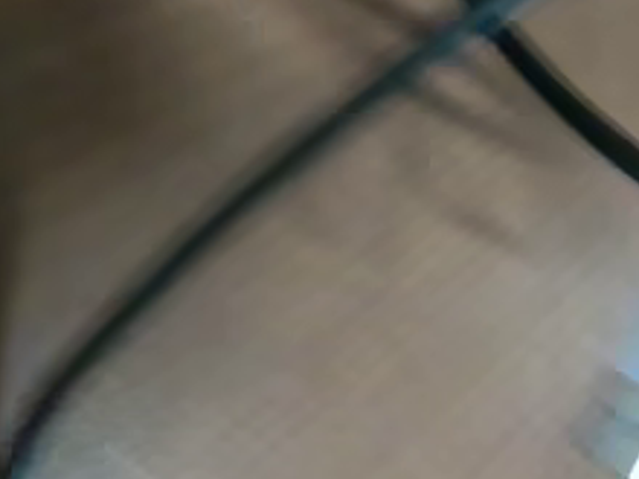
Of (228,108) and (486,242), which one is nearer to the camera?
(228,108)

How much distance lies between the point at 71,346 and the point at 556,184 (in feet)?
0.370

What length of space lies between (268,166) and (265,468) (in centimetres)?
4.8

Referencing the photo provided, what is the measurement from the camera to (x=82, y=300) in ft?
0.436

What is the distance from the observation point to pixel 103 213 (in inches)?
5.30

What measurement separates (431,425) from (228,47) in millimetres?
79

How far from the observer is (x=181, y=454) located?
143 mm

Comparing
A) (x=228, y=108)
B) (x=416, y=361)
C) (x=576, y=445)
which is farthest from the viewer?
(x=576, y=445)

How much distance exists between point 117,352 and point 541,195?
0.331 feet

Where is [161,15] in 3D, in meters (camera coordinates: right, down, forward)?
(-0.024, -0.034, 0.140)

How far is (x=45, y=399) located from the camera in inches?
5.11

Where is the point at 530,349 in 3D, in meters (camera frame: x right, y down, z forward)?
(0.043, 0.023, 0.196)

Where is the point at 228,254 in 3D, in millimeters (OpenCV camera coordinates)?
(-14, 2, 148)

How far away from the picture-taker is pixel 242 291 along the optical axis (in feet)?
0.491

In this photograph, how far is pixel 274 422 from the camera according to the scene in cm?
15.4

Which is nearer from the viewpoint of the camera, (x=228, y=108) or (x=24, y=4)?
(x=24, y=4)

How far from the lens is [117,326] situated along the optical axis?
0.447ft

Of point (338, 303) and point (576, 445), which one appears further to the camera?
point (576, 445)

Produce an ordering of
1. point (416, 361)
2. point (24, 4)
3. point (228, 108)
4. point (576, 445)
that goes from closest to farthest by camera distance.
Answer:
point (24, 4) → point (228, 108) → point (416, 361) → point (576, 445)

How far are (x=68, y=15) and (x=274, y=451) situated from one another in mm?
74

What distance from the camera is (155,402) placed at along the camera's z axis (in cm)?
14.0

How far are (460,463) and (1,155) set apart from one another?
0.341ft

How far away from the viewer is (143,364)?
139mm
